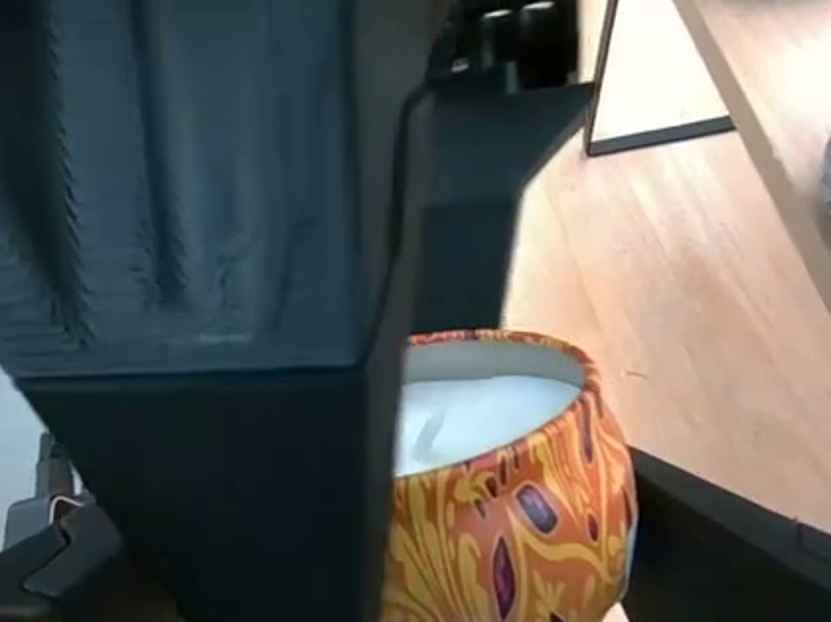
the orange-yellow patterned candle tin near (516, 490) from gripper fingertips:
1.7 inches
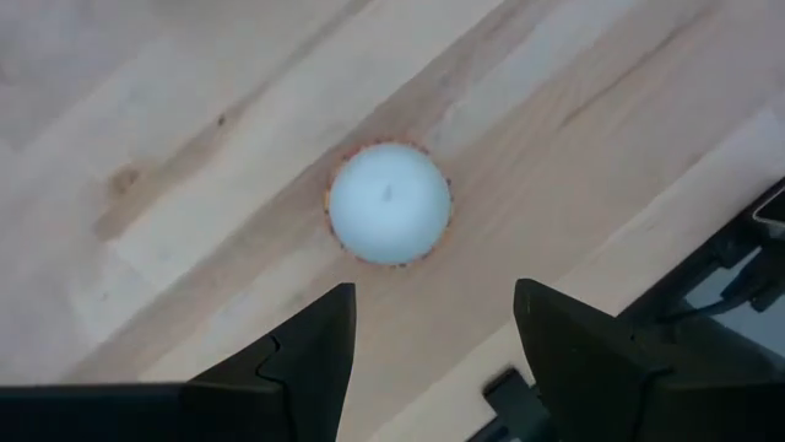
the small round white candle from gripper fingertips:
3.3 inches
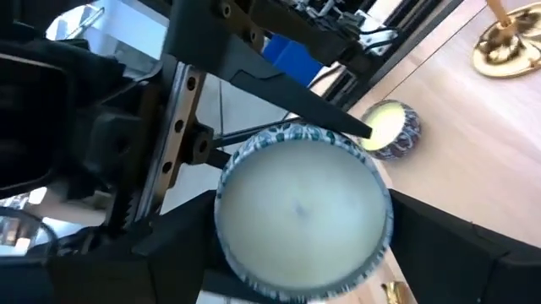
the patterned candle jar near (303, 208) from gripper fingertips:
0.7 inches
